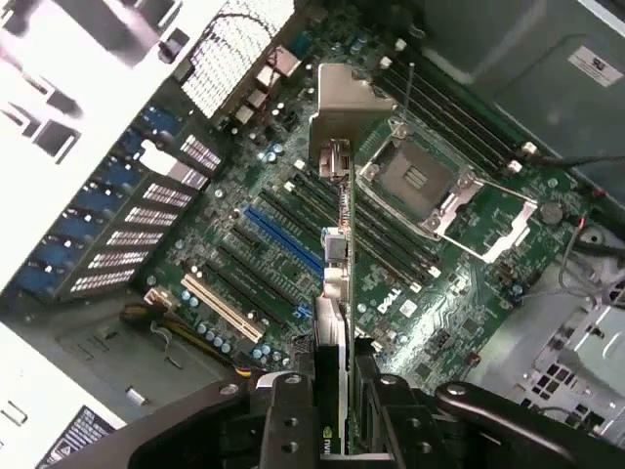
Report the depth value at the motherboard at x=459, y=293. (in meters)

The camera sees the motherboard at x=459, y=293 at a depth of 0.339 m.

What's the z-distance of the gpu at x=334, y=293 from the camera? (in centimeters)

Relative to the camera, the gpu at x=334, y=293 sits at a depth of 15.2 cm.

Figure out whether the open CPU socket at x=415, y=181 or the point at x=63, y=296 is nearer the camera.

Of the point at x=63, y=296 and the open CPU socket at x=415, y=181, the camera is closer to the point at x=63, y=296.

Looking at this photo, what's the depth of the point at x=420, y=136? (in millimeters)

The distance between the lens and the point at x=420, y=136 is 342 mm.

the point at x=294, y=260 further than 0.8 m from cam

No

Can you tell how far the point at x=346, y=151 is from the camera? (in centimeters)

The estimated depth of the point at x=346, y=151 from the camera is 14.3 cm.

